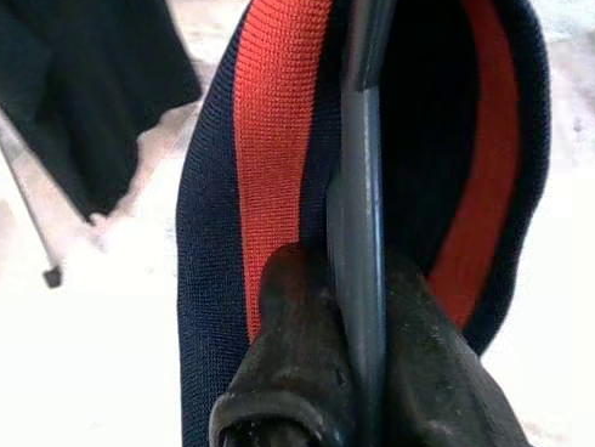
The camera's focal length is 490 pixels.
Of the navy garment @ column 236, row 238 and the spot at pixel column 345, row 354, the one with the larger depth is the navy garment @ column 236, row 238.
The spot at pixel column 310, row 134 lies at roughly 0.087 m from the camera.
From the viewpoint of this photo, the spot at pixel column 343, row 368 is 0.060 m away.
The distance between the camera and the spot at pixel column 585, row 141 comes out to 0.971 m.
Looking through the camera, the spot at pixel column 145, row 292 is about 0.859 m away.
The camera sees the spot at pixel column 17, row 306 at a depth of 0.858 m.
